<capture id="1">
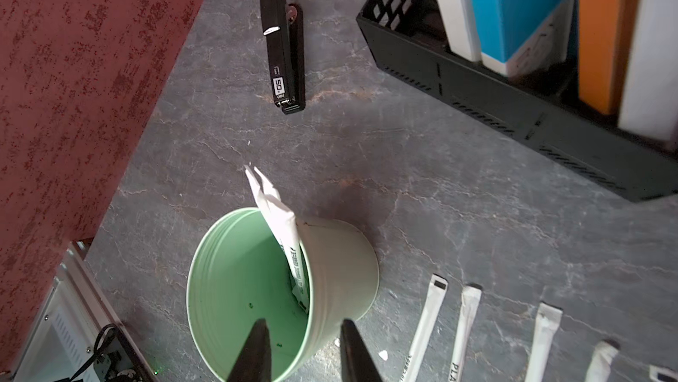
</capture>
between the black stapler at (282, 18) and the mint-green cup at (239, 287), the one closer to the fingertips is the mint-green cup.
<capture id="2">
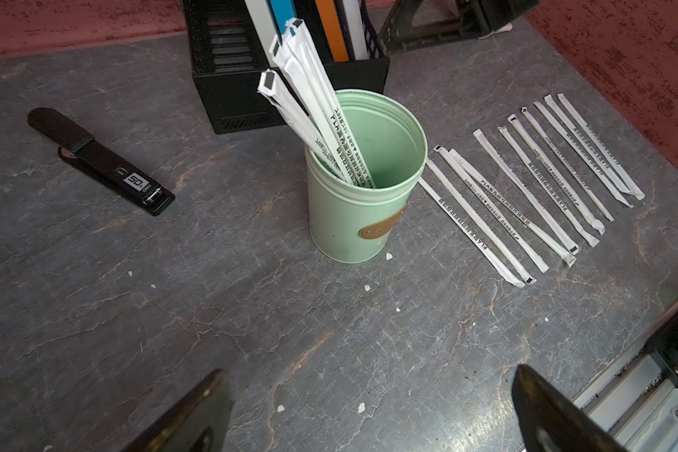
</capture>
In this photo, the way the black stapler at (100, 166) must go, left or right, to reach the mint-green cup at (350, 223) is right.
